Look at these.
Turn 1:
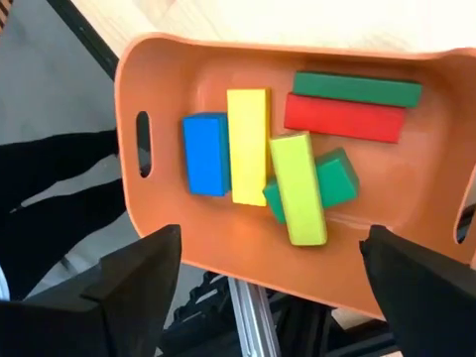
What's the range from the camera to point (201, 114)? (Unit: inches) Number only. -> 9.8
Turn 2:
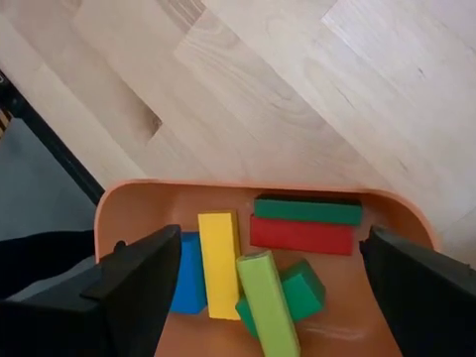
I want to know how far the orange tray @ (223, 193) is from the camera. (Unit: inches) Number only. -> 10.5
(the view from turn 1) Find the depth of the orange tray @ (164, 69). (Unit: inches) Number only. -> 8.4
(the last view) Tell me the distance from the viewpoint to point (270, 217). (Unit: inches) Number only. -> 9.1
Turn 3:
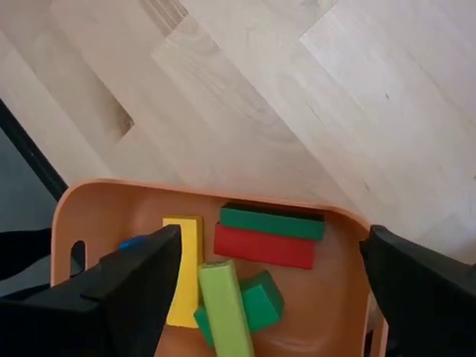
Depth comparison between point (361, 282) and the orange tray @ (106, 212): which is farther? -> orange tray @ (106, 212)
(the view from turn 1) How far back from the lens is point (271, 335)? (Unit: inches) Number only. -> 9.1
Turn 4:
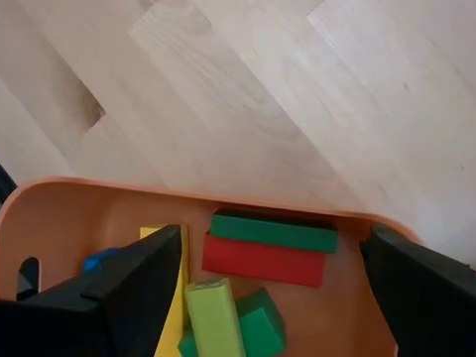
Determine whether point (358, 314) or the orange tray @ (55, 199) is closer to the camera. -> orange tray @ (55, 199)
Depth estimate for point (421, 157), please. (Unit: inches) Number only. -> 7.8
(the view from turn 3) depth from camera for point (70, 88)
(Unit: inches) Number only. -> 11.4
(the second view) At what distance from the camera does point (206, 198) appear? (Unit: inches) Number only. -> 10.7
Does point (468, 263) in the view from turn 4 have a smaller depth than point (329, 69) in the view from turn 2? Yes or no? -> yes
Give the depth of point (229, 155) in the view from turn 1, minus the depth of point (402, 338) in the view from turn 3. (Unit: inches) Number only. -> 6.6
